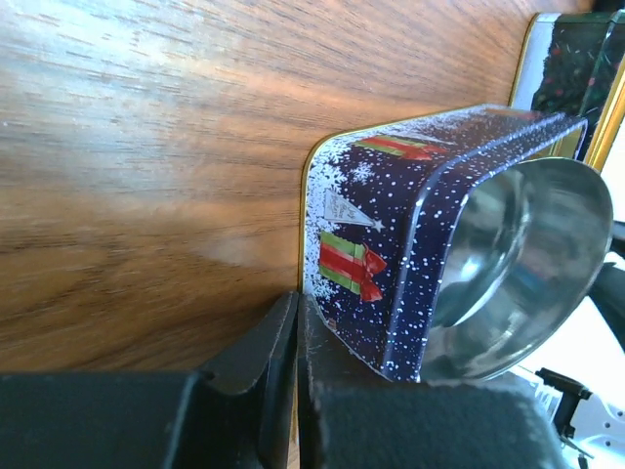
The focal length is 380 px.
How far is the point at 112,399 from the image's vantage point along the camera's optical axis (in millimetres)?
32

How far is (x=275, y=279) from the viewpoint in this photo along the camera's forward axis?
141 millimetres

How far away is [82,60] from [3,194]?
0.030 metres

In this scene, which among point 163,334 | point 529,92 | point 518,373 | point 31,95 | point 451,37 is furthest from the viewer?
point 518,373

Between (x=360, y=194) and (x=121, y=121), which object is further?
(x=360, y=194)

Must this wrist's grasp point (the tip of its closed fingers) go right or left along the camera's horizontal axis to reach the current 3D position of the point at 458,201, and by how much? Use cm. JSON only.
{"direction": "right", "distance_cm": 4.6}

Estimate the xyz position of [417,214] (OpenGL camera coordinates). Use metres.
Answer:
(0.027, 0.006, -0.105)

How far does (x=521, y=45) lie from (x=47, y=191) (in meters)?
0.277

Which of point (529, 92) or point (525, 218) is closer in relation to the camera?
point (525, 218)

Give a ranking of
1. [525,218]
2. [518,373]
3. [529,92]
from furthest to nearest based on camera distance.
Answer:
1. [518,373]
2. [529,92]
3. [525,218]

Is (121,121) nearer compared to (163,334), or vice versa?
(121,121)

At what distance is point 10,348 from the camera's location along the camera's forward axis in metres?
0.081

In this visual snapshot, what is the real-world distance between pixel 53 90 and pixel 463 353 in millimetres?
195

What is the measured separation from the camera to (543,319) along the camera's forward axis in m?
0.194

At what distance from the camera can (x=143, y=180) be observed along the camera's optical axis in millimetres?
90

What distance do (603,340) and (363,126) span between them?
2.602 feet

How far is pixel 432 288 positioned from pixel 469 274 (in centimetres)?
10.4

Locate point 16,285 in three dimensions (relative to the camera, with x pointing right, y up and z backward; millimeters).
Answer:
(-63, -10, -78)

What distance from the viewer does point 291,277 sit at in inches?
5.81

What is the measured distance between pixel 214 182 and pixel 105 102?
0.110 ft

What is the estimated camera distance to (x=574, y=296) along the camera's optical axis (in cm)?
19.2

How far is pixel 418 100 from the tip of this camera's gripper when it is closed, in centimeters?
10.4

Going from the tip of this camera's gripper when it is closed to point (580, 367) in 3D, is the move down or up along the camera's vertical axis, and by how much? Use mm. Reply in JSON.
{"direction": "down", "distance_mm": 227}

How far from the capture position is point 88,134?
0.256ft

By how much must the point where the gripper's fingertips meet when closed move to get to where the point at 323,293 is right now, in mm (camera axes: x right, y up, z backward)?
(10, 4, 7)

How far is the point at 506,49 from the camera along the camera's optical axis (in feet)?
0.743

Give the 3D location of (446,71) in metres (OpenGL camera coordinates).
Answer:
(0.061, 0.079, -0.181)
